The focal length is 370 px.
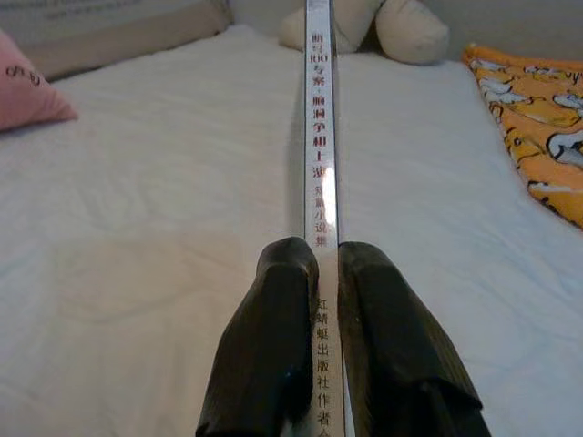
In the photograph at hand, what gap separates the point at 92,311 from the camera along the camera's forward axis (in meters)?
0.293

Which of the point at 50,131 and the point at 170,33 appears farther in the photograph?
the point at 170,33

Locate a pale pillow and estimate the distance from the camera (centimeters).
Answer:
[117,30], 82.9 centimeters

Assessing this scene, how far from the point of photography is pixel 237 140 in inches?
21.81

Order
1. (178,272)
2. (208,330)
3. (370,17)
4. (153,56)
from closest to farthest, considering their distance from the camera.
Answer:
(208,330)
(178,272)
(153,56)
(370,17)

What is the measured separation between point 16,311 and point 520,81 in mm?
1057

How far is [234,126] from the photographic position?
23.38 inches

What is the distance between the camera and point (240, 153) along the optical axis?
52.4 centimetres

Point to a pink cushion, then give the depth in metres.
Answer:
(32, 92), 0.511 metres

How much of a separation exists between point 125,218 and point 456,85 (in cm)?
79.4

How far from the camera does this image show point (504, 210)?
1.487ft

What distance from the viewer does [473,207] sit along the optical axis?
0.456m

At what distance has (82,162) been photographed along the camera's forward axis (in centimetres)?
47.1

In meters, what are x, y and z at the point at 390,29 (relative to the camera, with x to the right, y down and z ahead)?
(0.257, -0.507, 0.981)

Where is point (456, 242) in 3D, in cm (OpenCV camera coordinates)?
(17.6, 2.5, 39.9)

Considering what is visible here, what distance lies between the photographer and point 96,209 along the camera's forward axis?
1.301 feet

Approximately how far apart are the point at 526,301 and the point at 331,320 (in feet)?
1.045

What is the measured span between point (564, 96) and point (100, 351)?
989 mm

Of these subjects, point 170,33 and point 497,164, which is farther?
point 170,33
